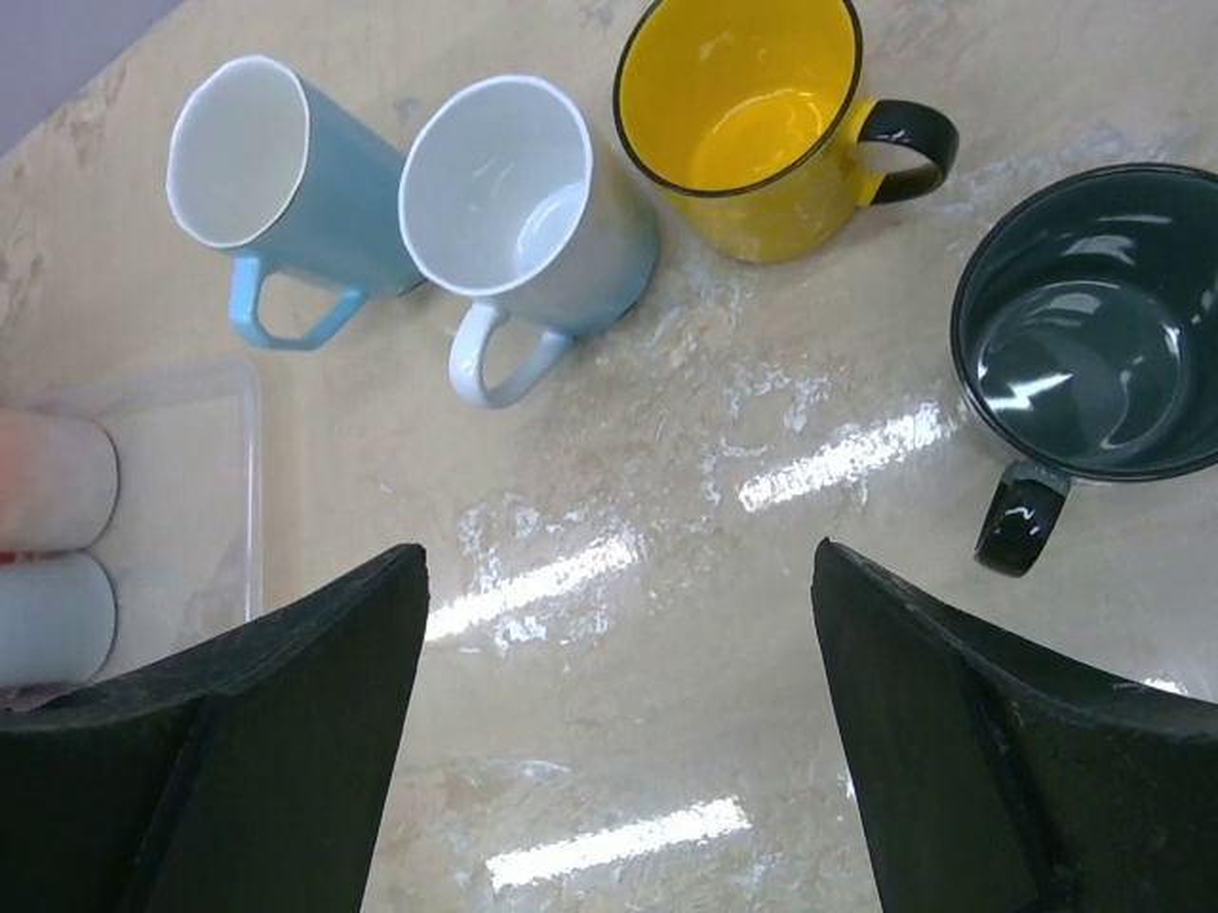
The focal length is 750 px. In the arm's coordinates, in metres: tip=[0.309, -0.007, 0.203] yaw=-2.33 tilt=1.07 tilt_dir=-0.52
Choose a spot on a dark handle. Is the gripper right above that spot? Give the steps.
Dark handle: at (1030, 499)
Going straight down, the gripper lands at: (793, 567)
Gap right in the image ≈ 0.085 m
Gap up in the image ≈ 0.020 m
Image right, in the arm's axes = (cos(yaw), sin(yaw)) = (cos(-2.33), sin(-2.33)) = (-0.688, -0.725)
Image up, in the arm's axes = (-sin(yaw), cos(yaw)) = (0.725, -0.688)
Move = gap right × image right + gap up × image up = 0.085 × (-0.688, -0.725) + 0.020 × (0.725, -0.688) = (-0.044, -0.075) m
Target = tip + move = (0.309, -0.007) + (-0.044, -0.075) = (0.265, -0.082) m
Distance to move = √((-0.044)² + (-0.075)²) = 0.087 m
Lined up (within 0.02 m)? 0.087 ≥ 0.02, so no
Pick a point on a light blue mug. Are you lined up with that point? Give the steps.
Light blue mug: at (290, 223)
Going straight down, the gripper lands at: (793, 567)
Gap right in the image ≈ -0.176 m
Gap up in the image ≈ 0.138 m
Image right, in the arm's axes = (cos(yaw), sin(yaw)) = (cos(-2.33), sin(-2.33)) = (-0.688, -0.725)
Image up, in the arm's axes = (-sin(yaw), cos(yaw)) = (0.725, -0.688)
Move = gap right × image right + gap up × image up = -0.176 × (-0.688, -0.725) + 0.138 × (0.725, -0.688) = (0.221, 0.033) m
Target = tip + move = (0.309, -0.007) + (0.221, 0.033) = (0.530, 0.026) m
Distance to move = √(0.221² + 0.033²) = 0.223 m
Lined up (within 0.02 m)? 0.223 ≥ 0.02, so no
